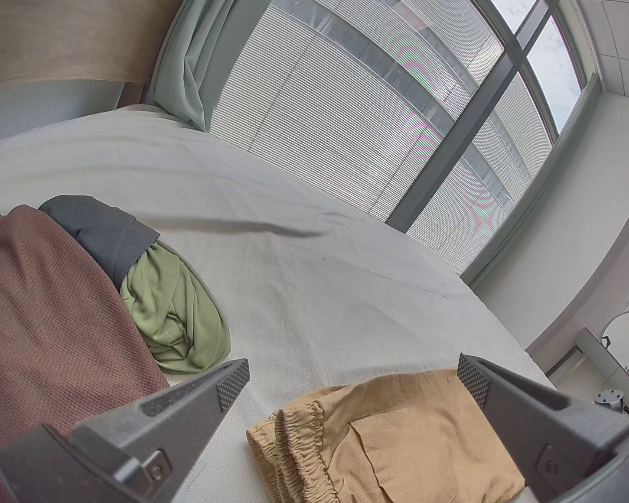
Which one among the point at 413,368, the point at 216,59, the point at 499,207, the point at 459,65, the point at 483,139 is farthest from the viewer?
the point at 499,207

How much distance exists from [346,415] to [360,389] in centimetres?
2.9

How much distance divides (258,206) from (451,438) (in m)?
0.598

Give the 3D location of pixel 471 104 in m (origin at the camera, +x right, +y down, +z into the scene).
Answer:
(0.996, -0.978, 1.070)

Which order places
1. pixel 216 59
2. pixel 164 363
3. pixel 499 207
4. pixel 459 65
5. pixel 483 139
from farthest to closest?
1. pixel 499 207
2. pixel 483 139
3. pixel 459 65
4. pixel 216 59
5. pixel 164 363

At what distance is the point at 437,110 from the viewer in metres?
1.105

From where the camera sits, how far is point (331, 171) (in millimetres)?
1195

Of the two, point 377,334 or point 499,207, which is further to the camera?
point 499,207

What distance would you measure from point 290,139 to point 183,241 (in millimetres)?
920

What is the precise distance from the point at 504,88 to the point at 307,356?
1.820m

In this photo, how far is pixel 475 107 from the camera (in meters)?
1.048

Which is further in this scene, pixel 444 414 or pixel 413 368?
pixel 413 368

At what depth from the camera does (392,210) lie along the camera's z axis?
4.724 feet

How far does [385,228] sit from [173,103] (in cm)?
118.3

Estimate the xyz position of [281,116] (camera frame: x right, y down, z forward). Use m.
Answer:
(-0.175, -0.645, 0.980)

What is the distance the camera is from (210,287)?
27.9cm

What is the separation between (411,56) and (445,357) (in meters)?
1.423

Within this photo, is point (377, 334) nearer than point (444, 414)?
No

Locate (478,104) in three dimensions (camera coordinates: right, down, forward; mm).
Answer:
(1020, -959, 1030)

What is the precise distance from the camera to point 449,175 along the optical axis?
1.270 metres

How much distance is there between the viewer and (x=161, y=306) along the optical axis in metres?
0.190

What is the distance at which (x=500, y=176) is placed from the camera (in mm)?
1311

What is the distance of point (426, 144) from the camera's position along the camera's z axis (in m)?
1.223
